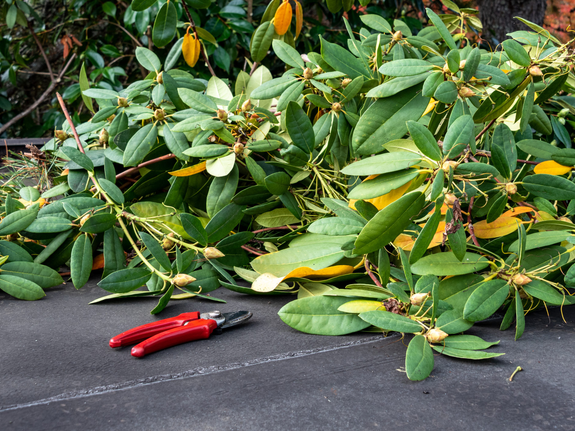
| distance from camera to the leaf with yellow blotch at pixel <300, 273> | 0.89 m |
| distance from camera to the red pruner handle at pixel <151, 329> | 0.76 m |
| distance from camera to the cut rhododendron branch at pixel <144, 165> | 1.04 m |
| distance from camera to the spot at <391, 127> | 0.83 m |
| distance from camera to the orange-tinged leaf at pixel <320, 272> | 0.90 m |
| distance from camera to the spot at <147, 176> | 1.06 m |
